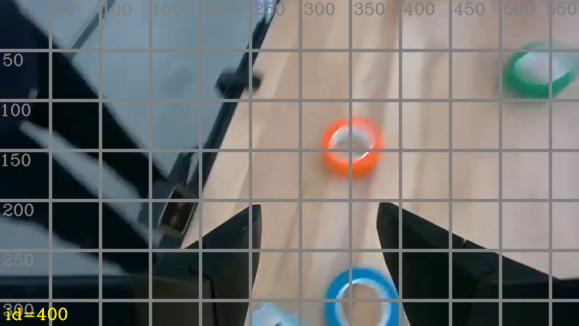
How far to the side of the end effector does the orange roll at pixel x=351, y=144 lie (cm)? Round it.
Right 5 centimeters.

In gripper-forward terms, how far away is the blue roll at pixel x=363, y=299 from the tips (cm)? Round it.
11 centimeters.

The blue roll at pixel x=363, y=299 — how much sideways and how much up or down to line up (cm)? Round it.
Right 6 centimeters / down 15 centimeters.

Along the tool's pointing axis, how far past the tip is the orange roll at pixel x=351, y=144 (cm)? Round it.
21 centimeters.

